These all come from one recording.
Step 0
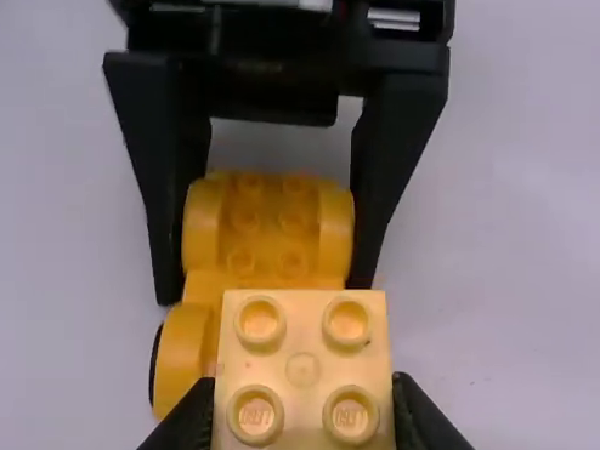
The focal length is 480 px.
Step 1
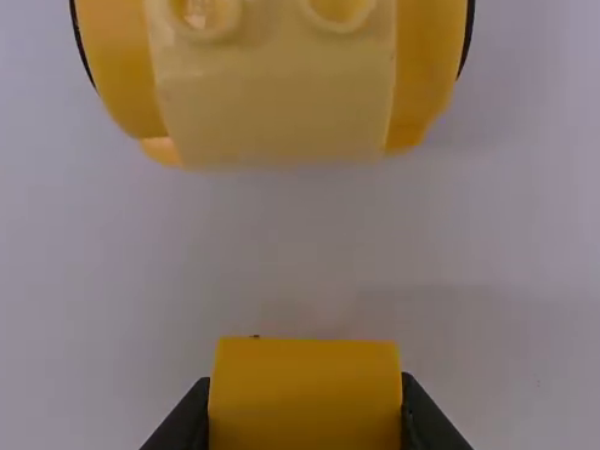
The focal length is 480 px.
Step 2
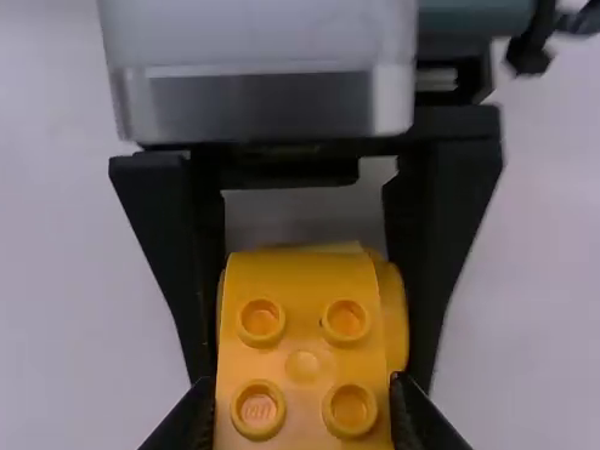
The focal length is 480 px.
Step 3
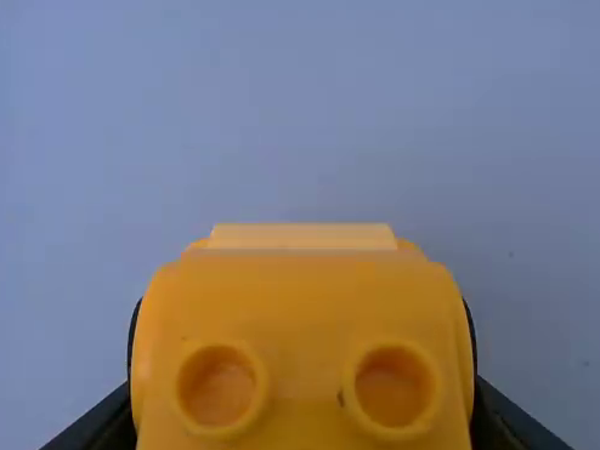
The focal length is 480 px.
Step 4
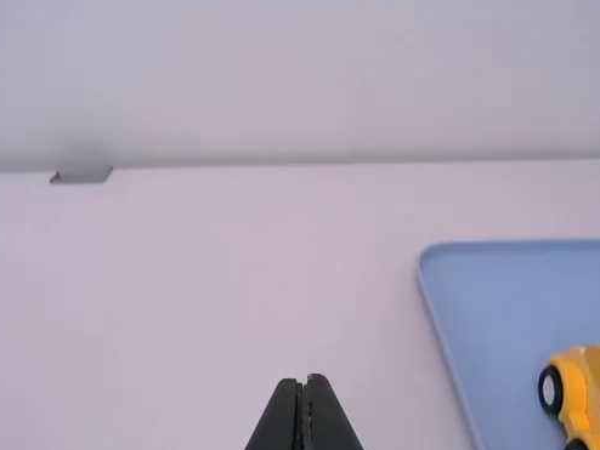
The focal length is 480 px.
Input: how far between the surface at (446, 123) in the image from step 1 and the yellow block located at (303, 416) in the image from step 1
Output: 2.6 inches
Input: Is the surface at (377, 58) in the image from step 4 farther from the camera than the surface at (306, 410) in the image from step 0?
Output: Yes
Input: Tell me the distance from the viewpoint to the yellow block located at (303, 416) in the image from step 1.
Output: 3.1 inches
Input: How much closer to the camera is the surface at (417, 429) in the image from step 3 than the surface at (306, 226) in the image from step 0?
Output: 3.6 inches
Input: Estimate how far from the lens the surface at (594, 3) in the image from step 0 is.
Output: 12.5 inches
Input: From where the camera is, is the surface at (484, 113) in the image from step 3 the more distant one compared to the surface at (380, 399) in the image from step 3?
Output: Yes
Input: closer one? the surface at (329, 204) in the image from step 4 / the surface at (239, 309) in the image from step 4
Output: The surface at (239, 309) in the image from step 4
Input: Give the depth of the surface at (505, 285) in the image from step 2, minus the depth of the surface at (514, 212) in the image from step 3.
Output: 2.2 inches
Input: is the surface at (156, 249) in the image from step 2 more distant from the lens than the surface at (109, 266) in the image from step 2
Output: No
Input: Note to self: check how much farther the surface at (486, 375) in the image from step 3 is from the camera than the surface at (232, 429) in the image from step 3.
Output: 2.1 inches
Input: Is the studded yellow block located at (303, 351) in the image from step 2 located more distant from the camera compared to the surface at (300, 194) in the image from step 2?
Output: No
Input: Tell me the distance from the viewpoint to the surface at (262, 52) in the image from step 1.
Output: 2.4 inches
